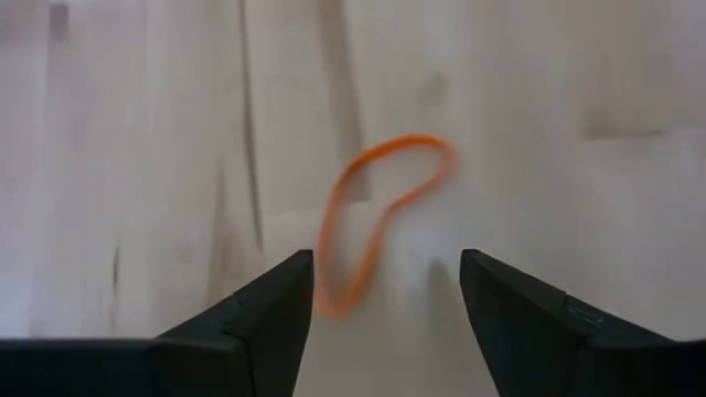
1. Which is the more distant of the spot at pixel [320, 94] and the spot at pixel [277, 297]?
the spot at pixel [320, 94]
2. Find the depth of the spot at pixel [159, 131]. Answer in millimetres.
148 millimetres
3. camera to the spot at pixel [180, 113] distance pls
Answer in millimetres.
150 millimetres
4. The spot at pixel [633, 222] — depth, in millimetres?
136 millimetres
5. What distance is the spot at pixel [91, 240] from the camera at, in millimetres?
138 millimetres
